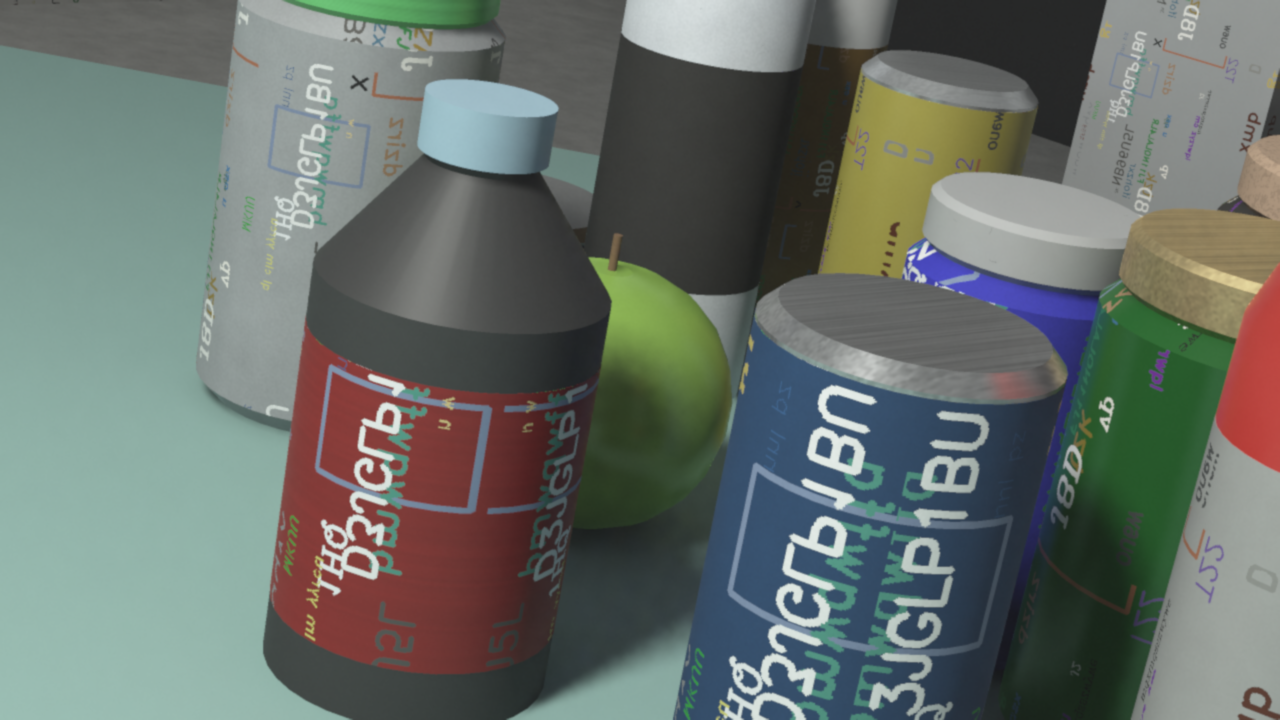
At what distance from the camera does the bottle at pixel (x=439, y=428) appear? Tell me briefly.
Roughly 19.6 in.
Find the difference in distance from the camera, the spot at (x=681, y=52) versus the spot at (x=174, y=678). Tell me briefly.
It's 7.3 in farther away.
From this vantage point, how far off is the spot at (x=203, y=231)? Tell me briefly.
Looks like 33.1 in.
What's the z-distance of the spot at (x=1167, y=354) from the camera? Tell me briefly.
Roughly 20.2 in from the viewpoint.
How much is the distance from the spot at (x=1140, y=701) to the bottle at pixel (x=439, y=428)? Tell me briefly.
Looks like 6.4 in.
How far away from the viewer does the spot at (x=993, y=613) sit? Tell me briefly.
Around 18.6 in.
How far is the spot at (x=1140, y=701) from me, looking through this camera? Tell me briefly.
The camera is 19.1 in from the spot at (x=1140, y=701).
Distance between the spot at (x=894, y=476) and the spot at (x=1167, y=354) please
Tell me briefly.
About 3.8 in apart.
